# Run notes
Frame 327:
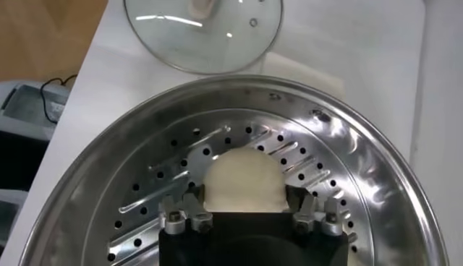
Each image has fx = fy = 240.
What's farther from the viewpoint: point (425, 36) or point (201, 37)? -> point (425, 36)
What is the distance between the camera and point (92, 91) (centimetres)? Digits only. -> 38.6
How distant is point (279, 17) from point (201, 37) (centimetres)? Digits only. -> 15.8
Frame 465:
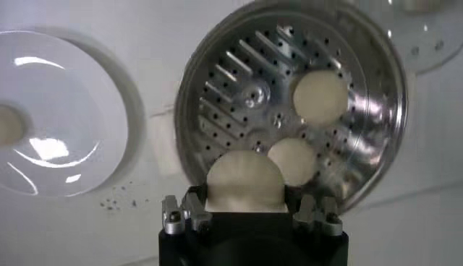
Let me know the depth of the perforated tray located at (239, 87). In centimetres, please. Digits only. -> 35.1
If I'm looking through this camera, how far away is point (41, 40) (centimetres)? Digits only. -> 41.7
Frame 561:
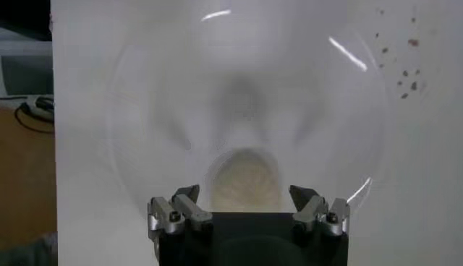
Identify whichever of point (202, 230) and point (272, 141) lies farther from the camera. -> point (272, 141)
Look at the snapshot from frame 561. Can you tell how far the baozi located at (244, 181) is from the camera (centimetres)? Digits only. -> 28.7
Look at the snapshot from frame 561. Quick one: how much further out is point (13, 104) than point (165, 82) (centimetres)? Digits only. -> 50.5
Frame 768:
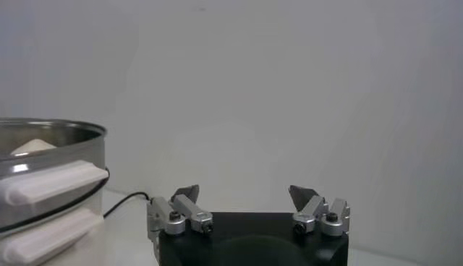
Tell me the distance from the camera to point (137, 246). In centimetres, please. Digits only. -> 44.1
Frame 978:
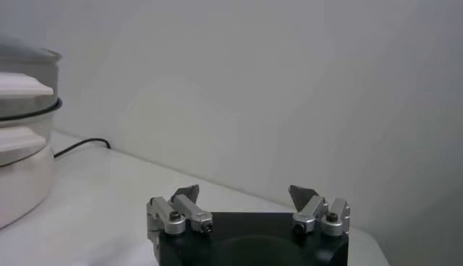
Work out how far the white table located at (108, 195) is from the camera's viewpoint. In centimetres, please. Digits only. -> 41.6
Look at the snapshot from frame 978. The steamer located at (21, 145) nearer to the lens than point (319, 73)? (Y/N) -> Y.
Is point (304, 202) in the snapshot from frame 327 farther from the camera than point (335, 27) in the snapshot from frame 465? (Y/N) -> N.
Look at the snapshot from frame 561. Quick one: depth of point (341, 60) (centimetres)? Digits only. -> 29.0
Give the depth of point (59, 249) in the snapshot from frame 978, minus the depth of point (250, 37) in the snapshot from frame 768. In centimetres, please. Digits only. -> -20.5
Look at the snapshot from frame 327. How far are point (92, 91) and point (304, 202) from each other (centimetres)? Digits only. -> 36.9
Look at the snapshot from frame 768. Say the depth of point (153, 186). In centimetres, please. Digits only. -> 62.9
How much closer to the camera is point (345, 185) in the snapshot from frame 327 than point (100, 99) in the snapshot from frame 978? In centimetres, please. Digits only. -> 35.7
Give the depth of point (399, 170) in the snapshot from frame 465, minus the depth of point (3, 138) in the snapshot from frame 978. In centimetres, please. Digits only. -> 34.9
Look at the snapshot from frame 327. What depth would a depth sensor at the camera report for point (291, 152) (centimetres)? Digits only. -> 25.2
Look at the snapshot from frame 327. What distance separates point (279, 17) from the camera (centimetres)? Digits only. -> 45.6
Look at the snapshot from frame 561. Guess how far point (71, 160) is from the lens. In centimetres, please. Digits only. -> 27.3
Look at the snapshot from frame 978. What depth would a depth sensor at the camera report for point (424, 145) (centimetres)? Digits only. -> 43.2
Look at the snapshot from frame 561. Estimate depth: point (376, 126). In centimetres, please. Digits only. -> 30.1
